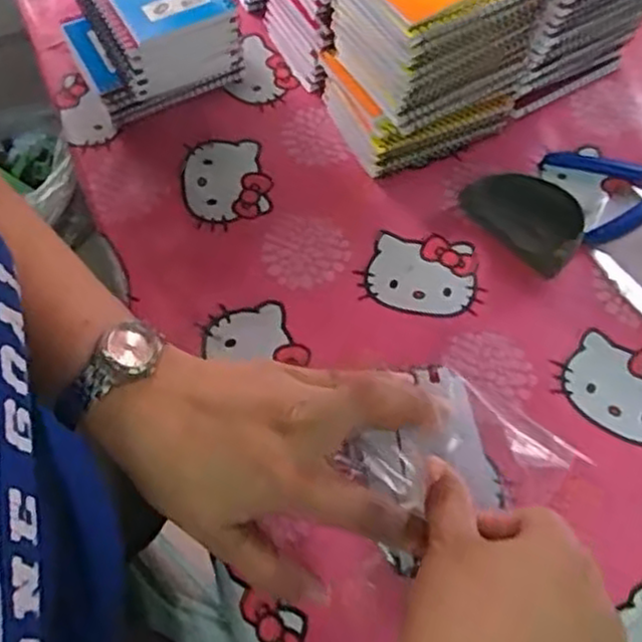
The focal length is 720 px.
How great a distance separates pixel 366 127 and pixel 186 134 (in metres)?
0.153

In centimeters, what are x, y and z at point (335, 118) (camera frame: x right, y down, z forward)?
(1.1, -18.0, 60.8)

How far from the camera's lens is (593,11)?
1.805 feet

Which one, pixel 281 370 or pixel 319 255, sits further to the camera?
pixel 319 255

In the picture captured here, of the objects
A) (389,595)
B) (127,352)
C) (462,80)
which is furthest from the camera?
(462,80)

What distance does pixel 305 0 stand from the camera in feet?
1.840

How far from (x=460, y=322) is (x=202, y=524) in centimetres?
28.2

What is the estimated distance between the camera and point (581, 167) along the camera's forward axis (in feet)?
2.054

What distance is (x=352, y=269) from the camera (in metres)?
0.565

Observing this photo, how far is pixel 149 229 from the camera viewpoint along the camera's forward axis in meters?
0.558

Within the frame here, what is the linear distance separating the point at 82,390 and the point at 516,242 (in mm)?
361

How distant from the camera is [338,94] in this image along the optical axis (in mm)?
585

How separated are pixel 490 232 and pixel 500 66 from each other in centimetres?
13.1

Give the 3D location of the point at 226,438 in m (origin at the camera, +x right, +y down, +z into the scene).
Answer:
(-0.045, 0.049, 0.344)

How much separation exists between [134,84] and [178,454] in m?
0.307

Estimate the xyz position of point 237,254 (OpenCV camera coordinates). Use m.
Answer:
(-0.067, -0.056, 0.557)

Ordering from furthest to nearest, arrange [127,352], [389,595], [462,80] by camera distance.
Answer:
[462,80] → [389,595] → [127,352]

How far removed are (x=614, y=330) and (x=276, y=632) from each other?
0.319m

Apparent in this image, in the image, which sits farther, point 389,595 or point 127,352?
point 389,595

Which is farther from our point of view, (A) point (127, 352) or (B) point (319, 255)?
(B) point (319, 255)

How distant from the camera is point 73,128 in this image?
0.586 m

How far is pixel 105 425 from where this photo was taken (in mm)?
344

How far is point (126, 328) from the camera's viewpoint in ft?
1.162
